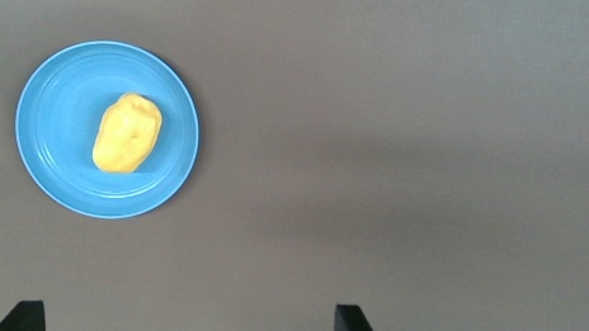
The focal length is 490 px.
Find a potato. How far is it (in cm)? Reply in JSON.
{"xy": [127, 135], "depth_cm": 50.3}
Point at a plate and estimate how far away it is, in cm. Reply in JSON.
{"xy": [59, 145], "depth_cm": 55.4}
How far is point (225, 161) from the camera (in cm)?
56.6
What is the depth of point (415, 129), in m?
0.562
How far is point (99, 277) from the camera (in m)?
0.596
